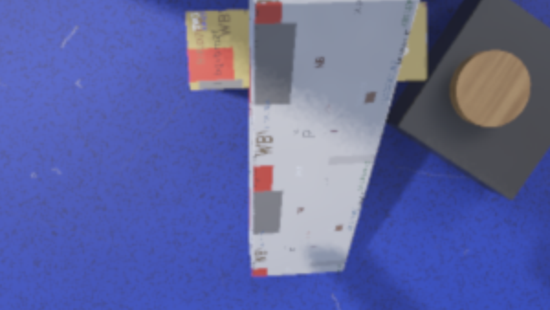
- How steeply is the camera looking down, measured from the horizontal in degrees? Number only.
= 80
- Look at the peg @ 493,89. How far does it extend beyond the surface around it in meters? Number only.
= 0.008
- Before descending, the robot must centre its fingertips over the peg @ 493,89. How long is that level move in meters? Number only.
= 0.145
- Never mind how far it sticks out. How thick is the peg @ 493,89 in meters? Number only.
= 0.038
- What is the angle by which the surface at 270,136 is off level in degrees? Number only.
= 43
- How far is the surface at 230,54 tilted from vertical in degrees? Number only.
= 90
